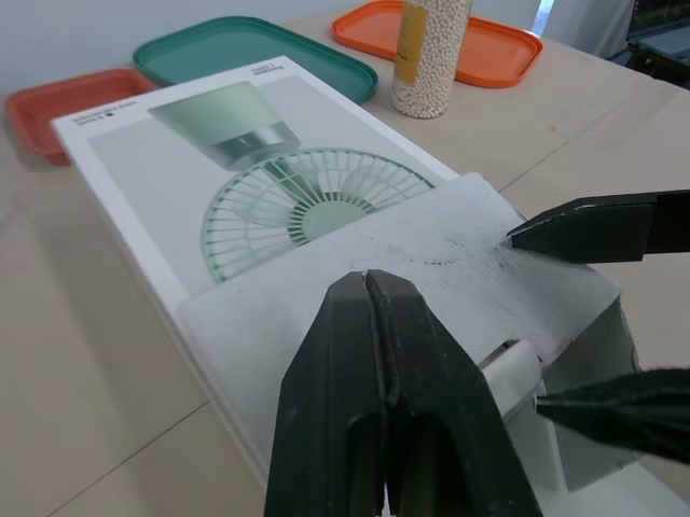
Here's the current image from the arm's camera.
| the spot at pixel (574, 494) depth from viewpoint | 195 millimeters |
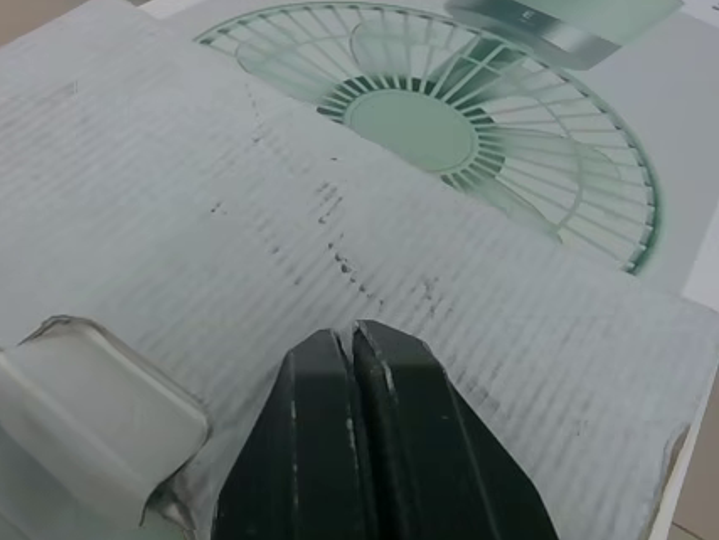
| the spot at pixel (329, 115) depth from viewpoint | 151 millimeters |
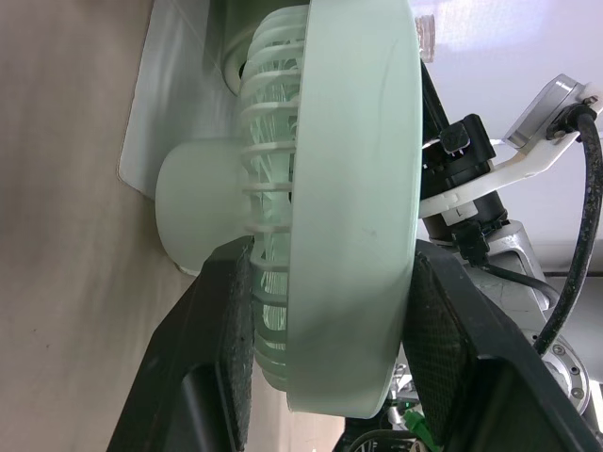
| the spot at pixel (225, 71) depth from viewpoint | 188 millimeters |
